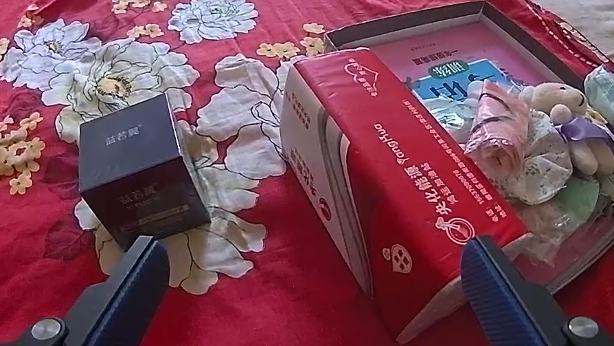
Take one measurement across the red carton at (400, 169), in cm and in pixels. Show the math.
True size ≈ 9.9 cm
Edges: (322, 221), (450, 137)
Size in pixels = sqrt((450 - 322)^2 + (221 - 137)^2) = 153 px
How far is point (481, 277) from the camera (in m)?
0.099
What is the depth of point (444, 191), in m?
0.218
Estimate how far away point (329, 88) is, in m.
0.267
